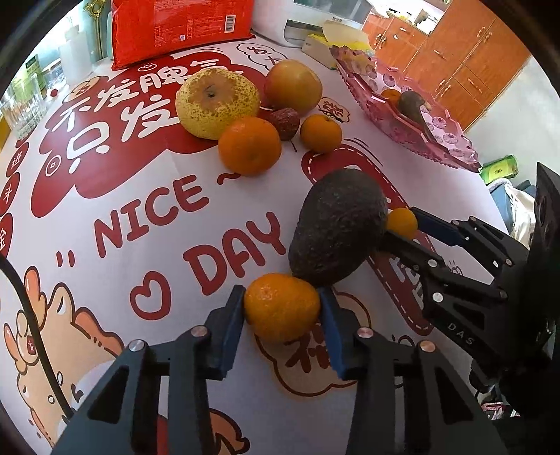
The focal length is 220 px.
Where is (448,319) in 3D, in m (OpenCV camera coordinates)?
(0.094, 0.045, 0.085)

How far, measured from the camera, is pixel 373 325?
0.143 meters

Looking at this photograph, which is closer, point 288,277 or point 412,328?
point 288,277

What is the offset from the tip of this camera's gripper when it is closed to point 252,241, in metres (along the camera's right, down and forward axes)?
(-0.018, -0.032, 0.015)

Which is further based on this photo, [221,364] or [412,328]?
[412,328]

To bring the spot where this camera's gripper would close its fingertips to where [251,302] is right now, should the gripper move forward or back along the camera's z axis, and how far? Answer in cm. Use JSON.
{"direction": "back", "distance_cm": 3.1}

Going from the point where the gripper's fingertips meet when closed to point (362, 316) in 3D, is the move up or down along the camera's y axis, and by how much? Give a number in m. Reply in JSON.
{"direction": "down", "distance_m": 0.024}

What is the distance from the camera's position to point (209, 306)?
122 mm

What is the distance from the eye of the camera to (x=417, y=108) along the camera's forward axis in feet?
0.706

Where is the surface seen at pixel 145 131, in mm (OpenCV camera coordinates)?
(-129, -103, 161)

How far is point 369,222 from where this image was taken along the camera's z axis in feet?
0.372

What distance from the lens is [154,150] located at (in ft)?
0.507

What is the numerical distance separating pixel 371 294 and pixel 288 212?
3.57 inches

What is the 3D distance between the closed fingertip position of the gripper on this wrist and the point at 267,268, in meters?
0.019

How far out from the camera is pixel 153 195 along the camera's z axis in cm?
14.0

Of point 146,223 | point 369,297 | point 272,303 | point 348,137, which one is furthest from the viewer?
point 348,137

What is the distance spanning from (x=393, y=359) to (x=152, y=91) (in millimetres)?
327

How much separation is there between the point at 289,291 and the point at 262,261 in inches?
1.76

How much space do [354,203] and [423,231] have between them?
0.337 ft

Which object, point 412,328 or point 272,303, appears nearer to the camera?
point 272,303

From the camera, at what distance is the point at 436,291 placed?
10.3 cm

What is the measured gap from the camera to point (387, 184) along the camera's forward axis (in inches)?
8.21

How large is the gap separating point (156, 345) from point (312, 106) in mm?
239

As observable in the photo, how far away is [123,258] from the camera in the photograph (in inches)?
4.61

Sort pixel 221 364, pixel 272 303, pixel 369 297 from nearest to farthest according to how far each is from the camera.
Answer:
1. pixel 221 364
2. pixel 272 303
3. pixel 369 297

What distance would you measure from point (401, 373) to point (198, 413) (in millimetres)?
71

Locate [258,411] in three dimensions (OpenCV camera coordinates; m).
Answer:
(-0.013, 0.108, 0.102)
